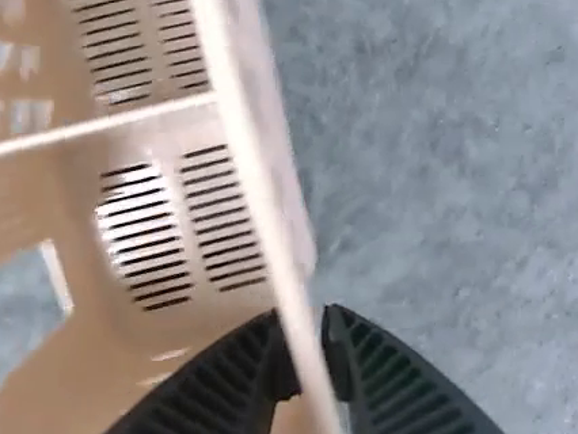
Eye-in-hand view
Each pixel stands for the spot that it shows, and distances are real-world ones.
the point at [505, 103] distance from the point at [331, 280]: 0.106 m
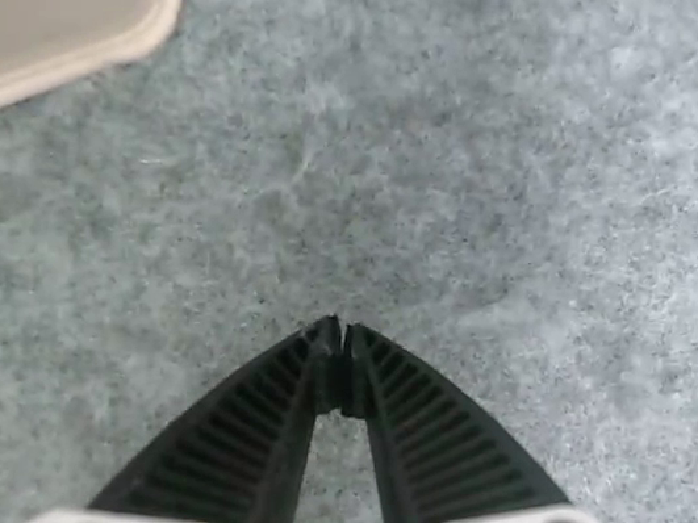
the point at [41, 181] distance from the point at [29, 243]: 0.014 m
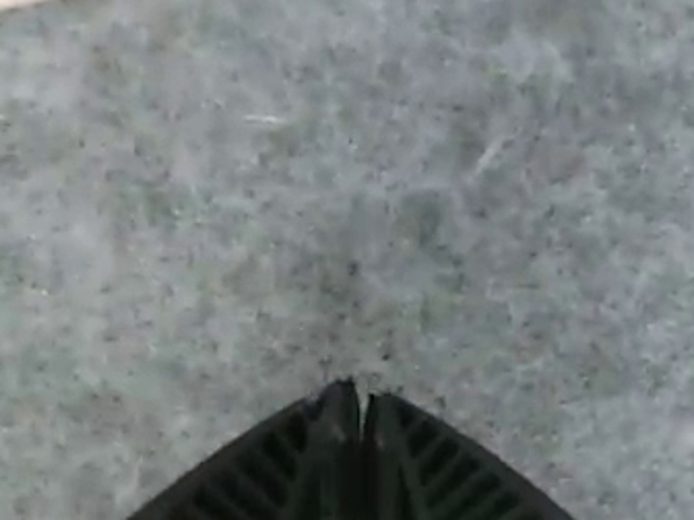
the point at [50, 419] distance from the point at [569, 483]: 0.078 m
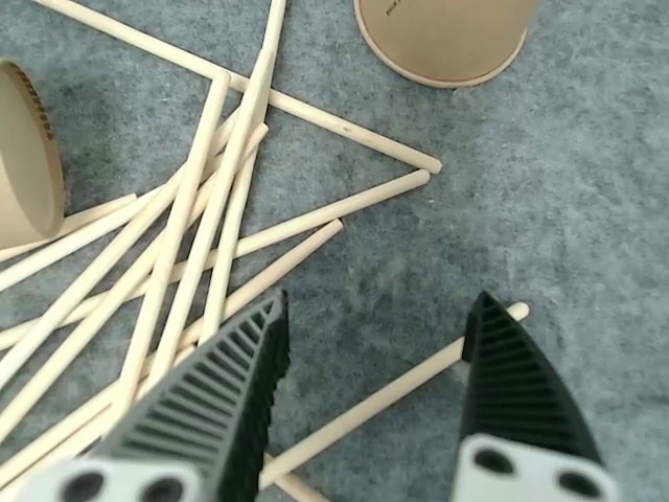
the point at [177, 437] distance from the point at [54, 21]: 0.138 m
